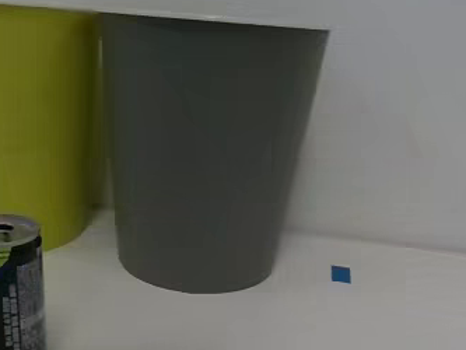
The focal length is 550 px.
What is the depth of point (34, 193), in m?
0.519
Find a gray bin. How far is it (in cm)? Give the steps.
Pixel: (205, 146)
Edges: (194, 292), (215, 23)
Size in pixels = √((215 - 194)² + (292 - 23)²) = 270 px
Physical size ≈ 22.4 cm
Depth = focal length · physical size / size in pixels = 550 · 22.4 / 270 = 45.6 cm
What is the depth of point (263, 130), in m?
0.431
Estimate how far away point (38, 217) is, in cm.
53.3
